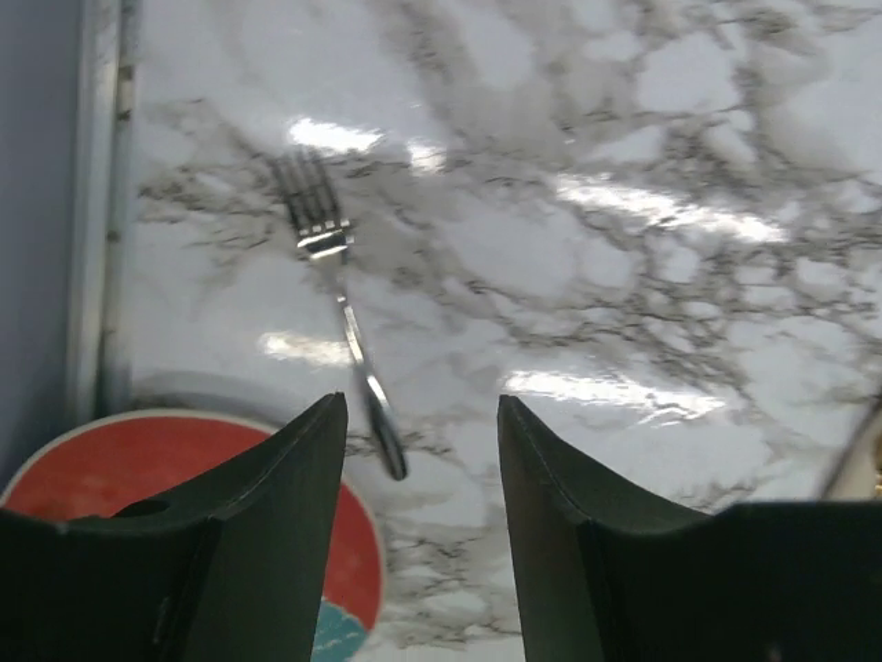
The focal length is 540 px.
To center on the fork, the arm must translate left.
